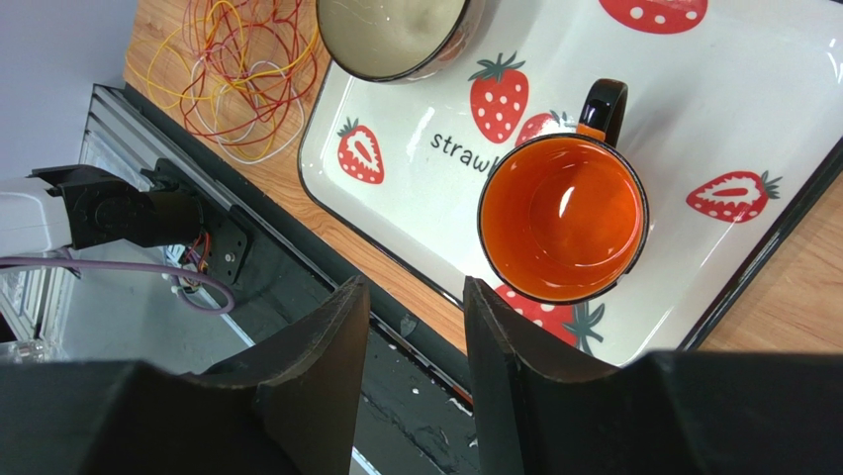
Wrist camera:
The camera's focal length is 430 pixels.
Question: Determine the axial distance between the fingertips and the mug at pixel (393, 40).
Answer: ~10.0 inches

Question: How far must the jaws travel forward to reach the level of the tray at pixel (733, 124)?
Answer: ~5.0 inches

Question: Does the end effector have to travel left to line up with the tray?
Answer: no

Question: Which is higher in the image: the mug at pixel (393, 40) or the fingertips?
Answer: the mug at pixel (393, 40)

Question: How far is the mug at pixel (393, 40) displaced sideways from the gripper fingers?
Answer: left 0.7 inches

